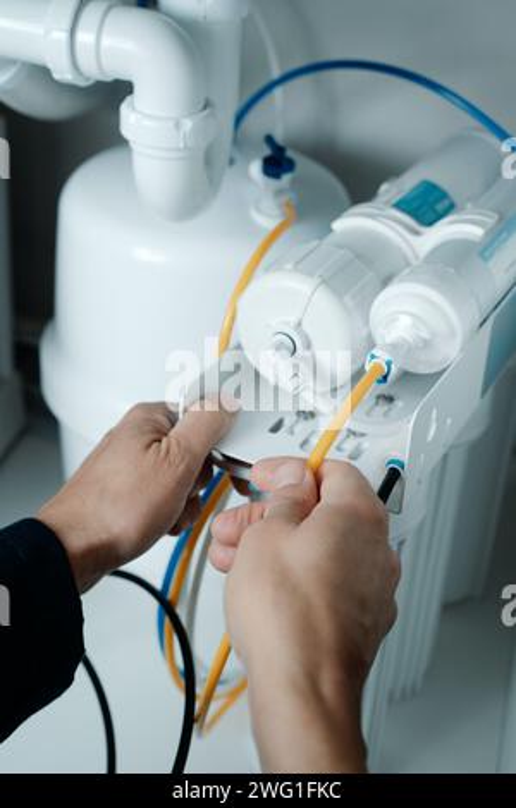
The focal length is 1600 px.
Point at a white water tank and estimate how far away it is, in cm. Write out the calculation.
Pixel: (148, 284)
Endpoints: (45, 397), (296, 157)
Apparent span = √((296 − 45)² + (397 − 157)²) = 347 px
Physical span ≈ 26.2 cm
Depth = focal length × physical span ÷ apparent span = 1600 × 26.2 ÷ 347 = 120.8 cm
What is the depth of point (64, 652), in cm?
93.0
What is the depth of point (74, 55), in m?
1.034
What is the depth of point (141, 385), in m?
1.231
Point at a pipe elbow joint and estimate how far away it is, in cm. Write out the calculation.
Pixel: (172, 160)
Endpoints: (133, 97), (193, 215)
Apparent span = √((193 − 133)² + (215 − 97)²) = 132 px
Physical span ≈ 8.8 cm
Depth = focal length × physical span ÷ apparent span = 1600 × 8.8 ÷ 132 = 106.7 cm
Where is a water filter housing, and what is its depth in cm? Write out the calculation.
Pixel: (362, 263)
Endpoints: (258, 367), (492, 140)
Apparent span = √((492 − 258)² + (367 − 140)²) = 326 px
Physical span ≈ 20.1 cm
Depth = focal length × physical span ÷ apparent span = 1600 × 20.1 ÷ 326 = 98.7 cm
